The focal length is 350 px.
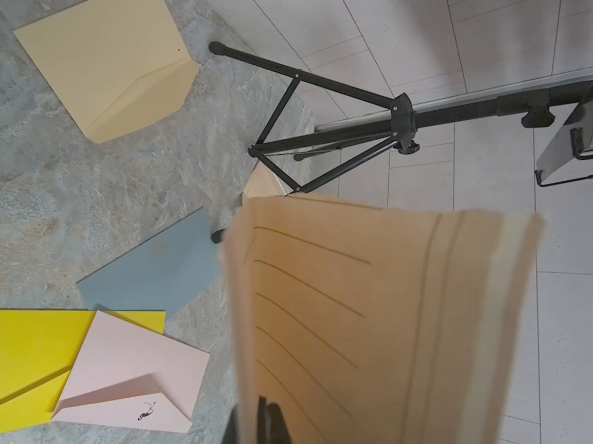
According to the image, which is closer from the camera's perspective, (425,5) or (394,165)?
(425,5)

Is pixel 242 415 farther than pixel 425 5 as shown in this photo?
No

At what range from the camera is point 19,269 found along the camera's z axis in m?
0.314

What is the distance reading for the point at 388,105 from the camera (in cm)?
47.8

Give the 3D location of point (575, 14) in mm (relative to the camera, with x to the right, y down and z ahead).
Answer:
(393, -277, 538)

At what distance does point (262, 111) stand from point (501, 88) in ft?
1.509

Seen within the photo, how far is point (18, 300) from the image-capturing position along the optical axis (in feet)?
1.026

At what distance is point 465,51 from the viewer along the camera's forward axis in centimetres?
62.2

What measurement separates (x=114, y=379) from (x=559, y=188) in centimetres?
76.2

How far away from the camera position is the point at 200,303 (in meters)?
0.522

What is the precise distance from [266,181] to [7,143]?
0.425 meters

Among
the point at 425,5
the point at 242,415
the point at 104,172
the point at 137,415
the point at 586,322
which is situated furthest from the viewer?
the point at 586,322

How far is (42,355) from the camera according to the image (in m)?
0.330

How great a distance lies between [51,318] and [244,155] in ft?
1.260

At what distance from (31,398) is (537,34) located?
0.814 m

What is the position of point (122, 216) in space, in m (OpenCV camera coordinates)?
(-0.219, -0.007, 0.410)

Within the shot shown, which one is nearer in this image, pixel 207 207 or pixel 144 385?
pixel 144 385

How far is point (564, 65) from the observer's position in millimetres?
635

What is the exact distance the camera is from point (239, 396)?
8.5 cm

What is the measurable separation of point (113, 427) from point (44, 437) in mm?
80

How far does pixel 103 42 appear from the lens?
388 millimetres

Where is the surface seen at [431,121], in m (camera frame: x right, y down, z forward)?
(0.171, -0.122, 0.468)

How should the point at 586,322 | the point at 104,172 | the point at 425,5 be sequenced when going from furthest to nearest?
the point at 586,322 → the point at 425,5 → the point at 104,172
